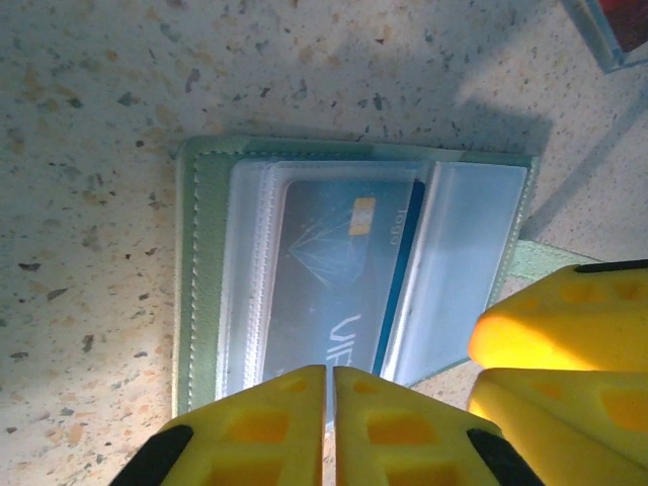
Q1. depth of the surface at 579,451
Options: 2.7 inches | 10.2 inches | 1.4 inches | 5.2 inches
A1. 2.7 inches

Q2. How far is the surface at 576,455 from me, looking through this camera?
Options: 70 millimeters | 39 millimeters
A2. 70 millimeters

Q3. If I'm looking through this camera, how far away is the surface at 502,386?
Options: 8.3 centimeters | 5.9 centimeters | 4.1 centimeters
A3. 8.3 centimeters

